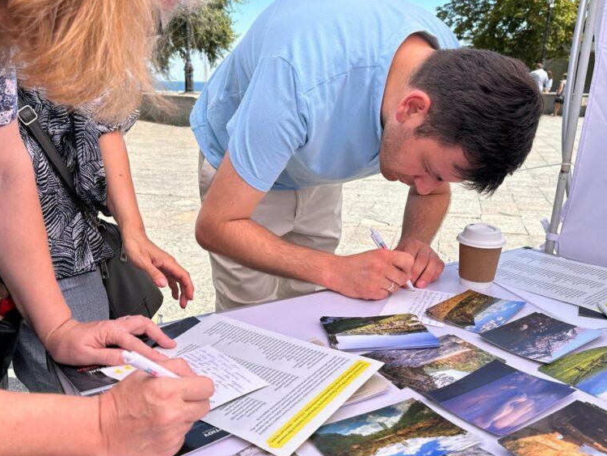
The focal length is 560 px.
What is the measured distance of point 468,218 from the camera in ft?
16.5

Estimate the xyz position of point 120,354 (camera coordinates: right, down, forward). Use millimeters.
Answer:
(-314, 216, 941)

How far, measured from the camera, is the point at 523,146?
125cm

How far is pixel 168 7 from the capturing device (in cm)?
98

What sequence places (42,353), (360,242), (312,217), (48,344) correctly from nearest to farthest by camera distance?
(48,344)
(42,353)
(312,217)
(360,242)

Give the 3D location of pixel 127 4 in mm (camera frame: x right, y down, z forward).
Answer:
(-190, -240, 608)

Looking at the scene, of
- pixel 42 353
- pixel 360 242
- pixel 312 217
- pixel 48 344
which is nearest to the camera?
pixel 48 344

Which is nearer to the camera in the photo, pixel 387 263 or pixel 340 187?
pixel 387 263

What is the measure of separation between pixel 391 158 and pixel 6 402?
1.04 metres

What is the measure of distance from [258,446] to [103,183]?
845 mm

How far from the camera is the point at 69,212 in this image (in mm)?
1282

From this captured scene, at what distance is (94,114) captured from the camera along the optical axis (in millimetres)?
941

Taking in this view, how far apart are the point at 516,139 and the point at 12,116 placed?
99 centimetres

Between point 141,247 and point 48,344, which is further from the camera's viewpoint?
point 141,247

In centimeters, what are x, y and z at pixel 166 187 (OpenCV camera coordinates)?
(-144, -42, 590)

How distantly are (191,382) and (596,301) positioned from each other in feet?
3.47

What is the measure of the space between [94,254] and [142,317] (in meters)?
0.36

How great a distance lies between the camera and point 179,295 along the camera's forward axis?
4.80ft

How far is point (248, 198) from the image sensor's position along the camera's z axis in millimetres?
1383

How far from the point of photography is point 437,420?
855 mm

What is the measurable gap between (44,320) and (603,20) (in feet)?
5.31

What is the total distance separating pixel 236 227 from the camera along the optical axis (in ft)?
4.64

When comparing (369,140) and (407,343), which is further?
(369,140)
